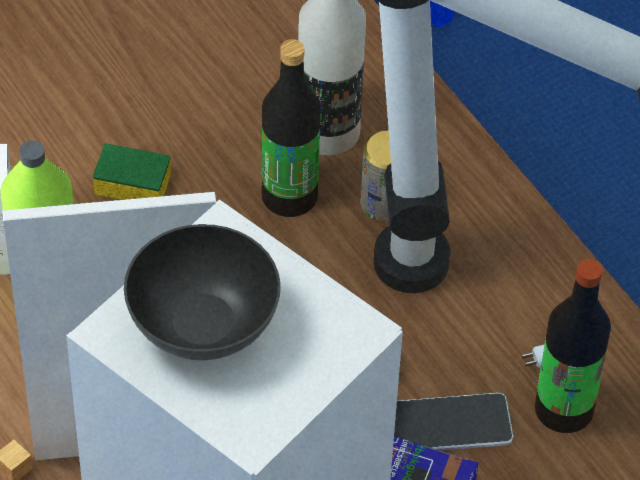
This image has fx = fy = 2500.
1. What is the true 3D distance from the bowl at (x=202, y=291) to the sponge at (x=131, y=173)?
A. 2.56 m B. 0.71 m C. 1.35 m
B.
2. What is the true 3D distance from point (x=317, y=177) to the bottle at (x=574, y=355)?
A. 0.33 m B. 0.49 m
B.
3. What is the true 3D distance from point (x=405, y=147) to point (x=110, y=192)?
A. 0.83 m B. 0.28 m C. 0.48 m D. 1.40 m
C.
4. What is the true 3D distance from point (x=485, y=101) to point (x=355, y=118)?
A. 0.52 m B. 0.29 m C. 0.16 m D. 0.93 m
D.
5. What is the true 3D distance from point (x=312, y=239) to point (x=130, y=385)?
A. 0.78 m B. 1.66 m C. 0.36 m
A.
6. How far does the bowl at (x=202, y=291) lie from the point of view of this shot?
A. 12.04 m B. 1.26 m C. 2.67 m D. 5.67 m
C.
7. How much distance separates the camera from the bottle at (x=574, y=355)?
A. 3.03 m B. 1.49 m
A.
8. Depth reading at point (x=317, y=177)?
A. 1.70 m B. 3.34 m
B.
